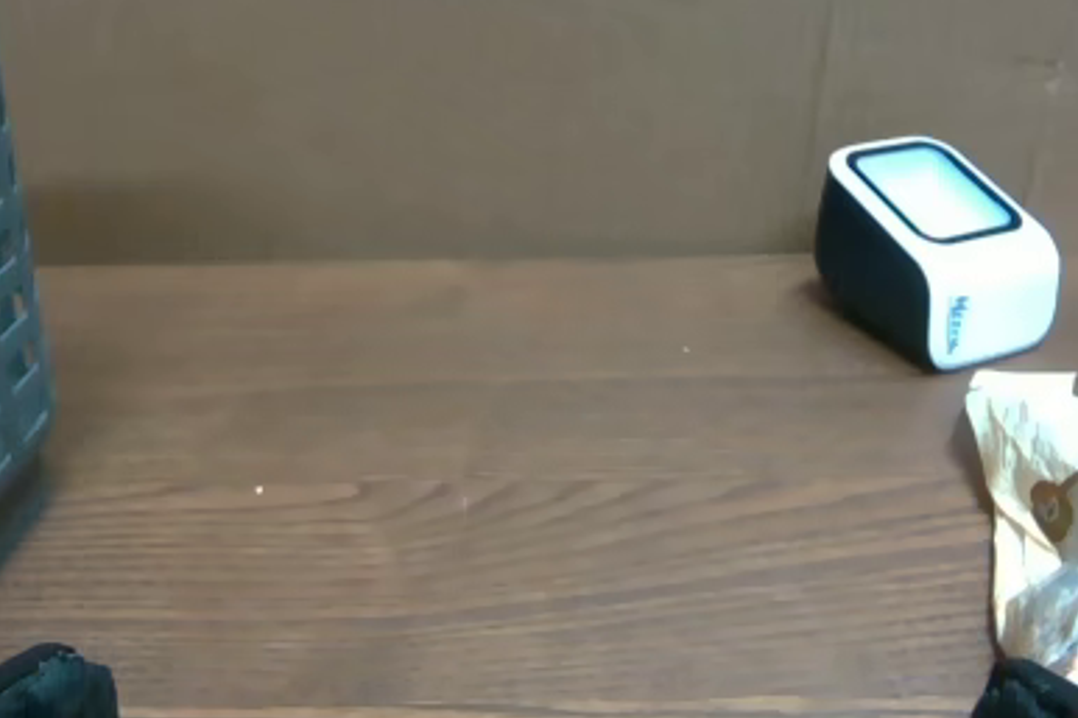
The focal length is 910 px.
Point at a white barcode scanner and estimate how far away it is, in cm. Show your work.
Location: (936, 258)
Edges: (831, 169), (1029, 346)
Size in the image = √((1029 − 831)² + (346 − 169)²) = 266 px
Physical size ≈ 14.3 cm
Distance = focal length × physical size / size in the image = 910 × 14.3 / 266 = 48.9 cm
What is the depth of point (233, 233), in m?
0.64
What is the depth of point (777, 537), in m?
0.37
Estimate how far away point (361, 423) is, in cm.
44.9
